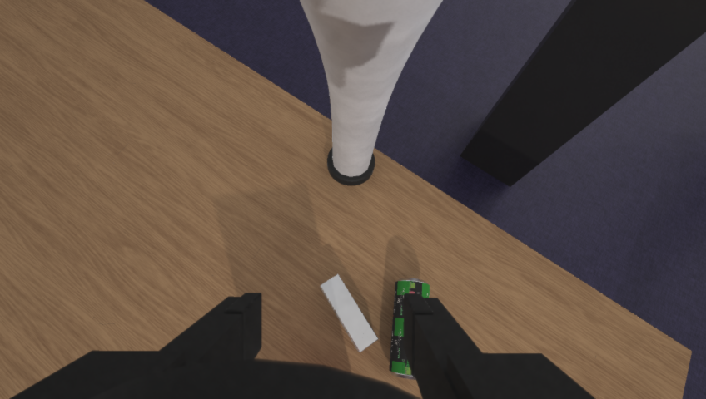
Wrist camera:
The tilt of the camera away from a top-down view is 23°.
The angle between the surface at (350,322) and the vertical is 90°.
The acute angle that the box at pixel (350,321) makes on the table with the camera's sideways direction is 57°.
